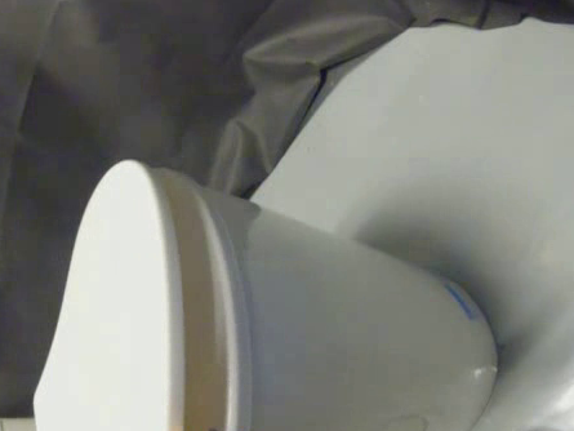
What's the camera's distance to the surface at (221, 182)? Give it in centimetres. It's about 104.8 cm away.
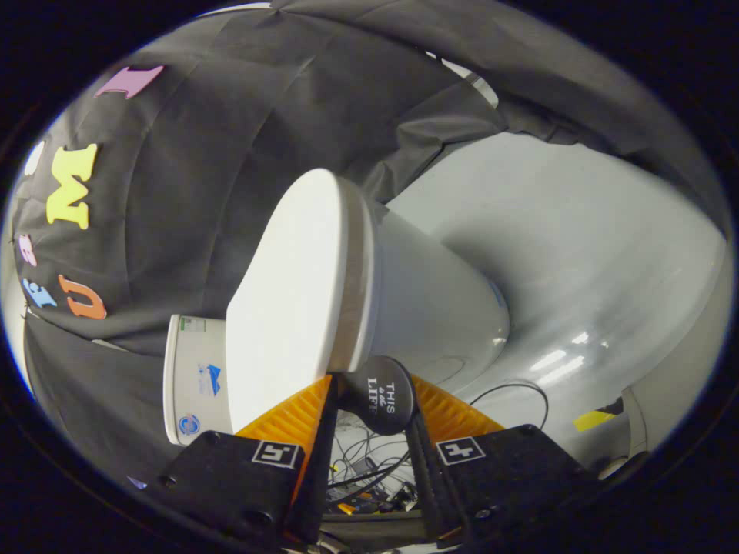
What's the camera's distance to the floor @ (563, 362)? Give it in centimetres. It's about 28.9 cm away.
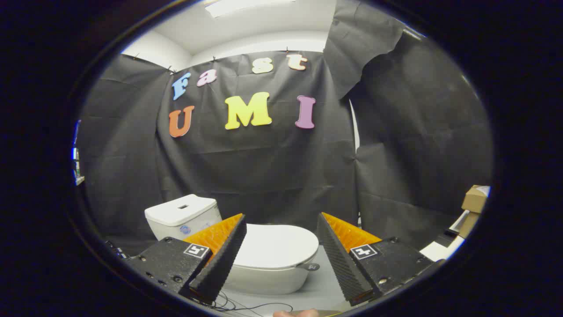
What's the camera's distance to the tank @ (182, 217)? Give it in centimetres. It's about 38.2 cm away.
